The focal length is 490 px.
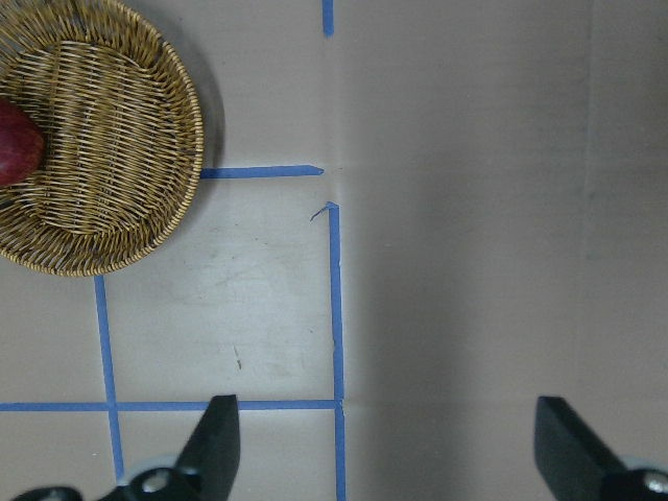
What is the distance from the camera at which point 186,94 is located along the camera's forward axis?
0.420 metres

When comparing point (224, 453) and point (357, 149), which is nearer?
point (224, 453)

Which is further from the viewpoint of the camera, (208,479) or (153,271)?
(153,271)

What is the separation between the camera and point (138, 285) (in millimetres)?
484

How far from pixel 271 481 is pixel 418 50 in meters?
0.455

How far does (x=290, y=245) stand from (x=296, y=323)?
0.078 meters

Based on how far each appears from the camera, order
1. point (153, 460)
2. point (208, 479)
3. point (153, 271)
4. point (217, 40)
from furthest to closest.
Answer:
point (153, 460) > point (153, 271) > point (217, 40) > point (208, 479)

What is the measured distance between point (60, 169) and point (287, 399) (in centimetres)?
31.4

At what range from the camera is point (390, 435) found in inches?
19.75

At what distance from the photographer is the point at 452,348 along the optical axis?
19.05 inches

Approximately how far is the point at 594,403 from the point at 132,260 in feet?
1.540

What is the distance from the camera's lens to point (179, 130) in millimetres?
445

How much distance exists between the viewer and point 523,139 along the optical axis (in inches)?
17.54

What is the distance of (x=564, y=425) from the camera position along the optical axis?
121 millimetres

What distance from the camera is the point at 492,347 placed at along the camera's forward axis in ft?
1.582

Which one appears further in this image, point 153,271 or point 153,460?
point 153,460

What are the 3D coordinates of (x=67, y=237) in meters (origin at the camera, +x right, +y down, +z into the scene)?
(-0.265, -0.012, 0.467)

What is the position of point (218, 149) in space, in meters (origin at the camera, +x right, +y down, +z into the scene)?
(-0.117, -0.094, 0.458)

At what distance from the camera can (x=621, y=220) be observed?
0.456m

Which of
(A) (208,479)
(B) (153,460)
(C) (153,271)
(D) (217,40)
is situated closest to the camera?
(A) (208,479)

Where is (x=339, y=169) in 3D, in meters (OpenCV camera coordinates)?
(-0.003, -0.075, 0.457)

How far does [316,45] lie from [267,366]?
31.2cm

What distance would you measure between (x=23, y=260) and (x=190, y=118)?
0.676 feet
